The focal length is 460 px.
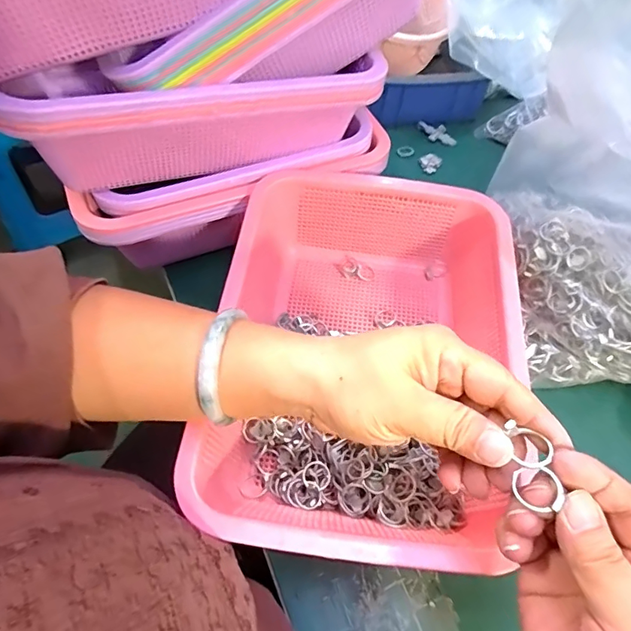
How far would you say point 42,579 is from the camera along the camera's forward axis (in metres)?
0.17

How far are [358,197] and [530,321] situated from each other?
188 mm

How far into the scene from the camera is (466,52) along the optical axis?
55.4cm

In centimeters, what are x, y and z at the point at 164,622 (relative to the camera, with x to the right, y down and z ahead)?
(-6.2, 12.6, 18.8)

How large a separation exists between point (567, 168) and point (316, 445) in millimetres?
323

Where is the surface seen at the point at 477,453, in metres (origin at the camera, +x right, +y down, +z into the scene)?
(0.074, 0.063, 0.207)

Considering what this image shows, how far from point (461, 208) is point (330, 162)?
0.13m

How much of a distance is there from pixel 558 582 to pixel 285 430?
210mm

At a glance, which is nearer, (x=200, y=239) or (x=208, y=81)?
(x=208, y=81)

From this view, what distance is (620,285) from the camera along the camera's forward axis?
359 mm

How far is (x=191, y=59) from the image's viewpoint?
31.0cm

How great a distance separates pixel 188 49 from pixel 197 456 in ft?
0.88

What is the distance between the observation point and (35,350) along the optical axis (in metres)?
0.24

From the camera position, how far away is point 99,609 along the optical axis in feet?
0.58

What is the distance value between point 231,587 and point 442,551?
11.7cm

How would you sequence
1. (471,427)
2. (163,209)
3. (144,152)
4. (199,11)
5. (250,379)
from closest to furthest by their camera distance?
(471,427) → (250,379) → (199,11) → (144,152) → (163,209)

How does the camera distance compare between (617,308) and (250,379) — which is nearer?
(250,379)

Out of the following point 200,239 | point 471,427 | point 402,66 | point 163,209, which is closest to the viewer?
point 471,427

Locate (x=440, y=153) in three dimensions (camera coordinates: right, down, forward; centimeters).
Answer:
(16.2, -21.0, 59.4)

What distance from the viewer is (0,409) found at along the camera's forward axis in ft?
0.77

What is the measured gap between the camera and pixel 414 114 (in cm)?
60.9

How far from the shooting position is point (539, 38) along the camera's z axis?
0.65 meters

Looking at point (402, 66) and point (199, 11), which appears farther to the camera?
point (402, 66)
